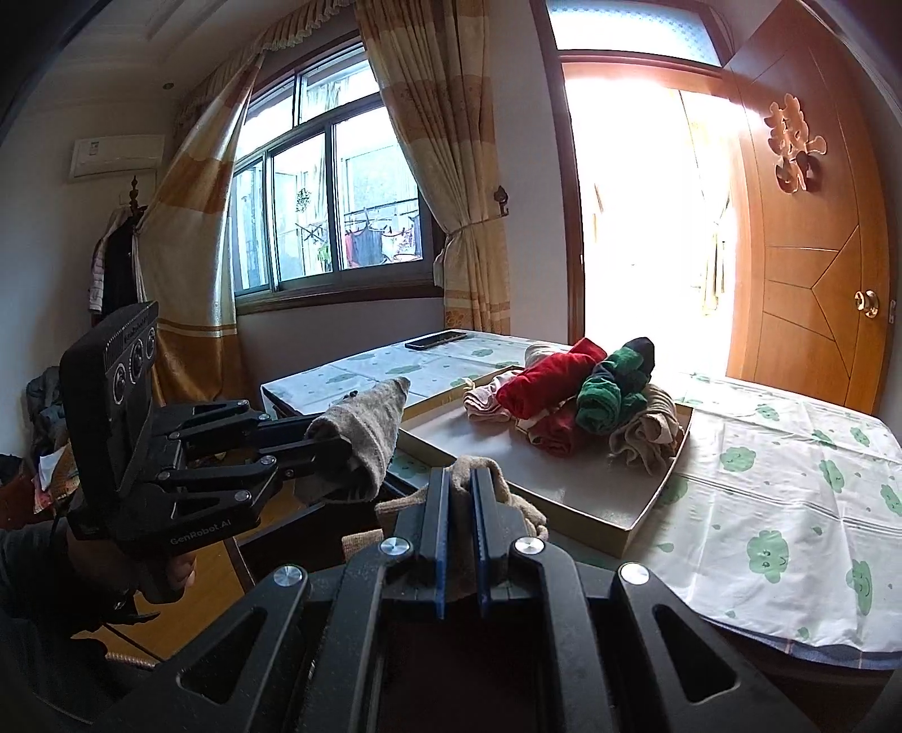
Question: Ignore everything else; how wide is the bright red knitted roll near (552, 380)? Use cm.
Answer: 5 cm

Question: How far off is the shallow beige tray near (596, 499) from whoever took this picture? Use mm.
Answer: 287 mm

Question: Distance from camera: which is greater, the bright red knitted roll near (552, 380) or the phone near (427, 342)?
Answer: The phone

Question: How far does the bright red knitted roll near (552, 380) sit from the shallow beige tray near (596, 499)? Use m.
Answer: 0.14 m

